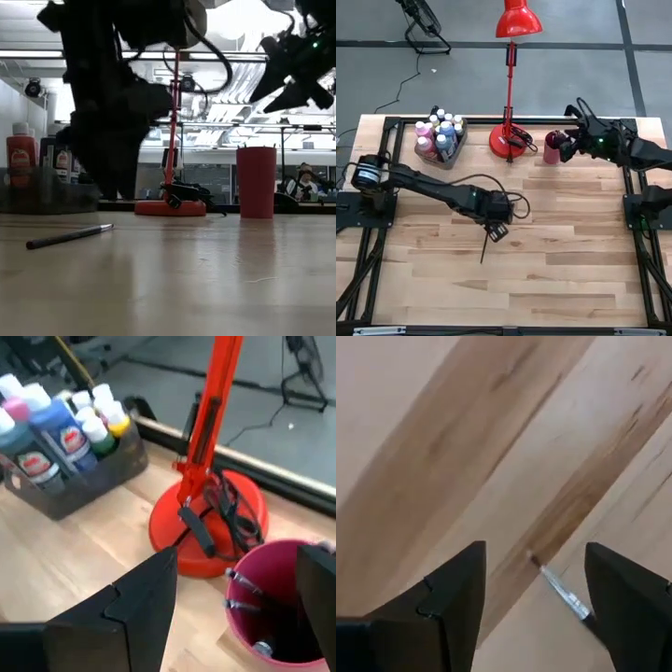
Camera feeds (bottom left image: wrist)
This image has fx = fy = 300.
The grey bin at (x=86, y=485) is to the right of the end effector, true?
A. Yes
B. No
B
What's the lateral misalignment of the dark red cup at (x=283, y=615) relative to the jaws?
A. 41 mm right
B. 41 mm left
A
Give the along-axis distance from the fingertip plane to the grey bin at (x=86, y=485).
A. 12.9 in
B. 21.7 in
A
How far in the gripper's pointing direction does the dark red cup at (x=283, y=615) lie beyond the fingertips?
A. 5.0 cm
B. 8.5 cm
B
